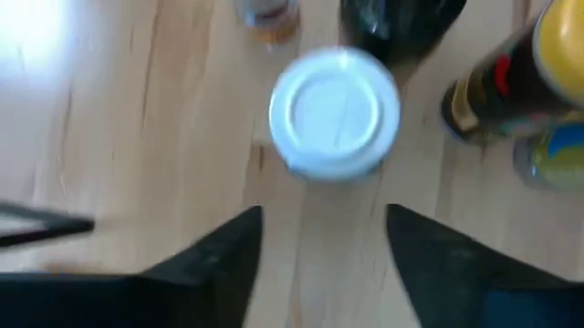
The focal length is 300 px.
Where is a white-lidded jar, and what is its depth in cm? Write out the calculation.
Pixel: (335, 96)
Edges: (334, 47), (334, 180)
Size in pixels = 180 - 47 = 133 px
Physical size ~ 4.7 cm
Depth = focal length * physical size / size in pixels = 300 * 4.7 / 133 = 10.6 cm
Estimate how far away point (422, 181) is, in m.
0.20
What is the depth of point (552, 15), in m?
0.10
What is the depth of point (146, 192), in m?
0.23
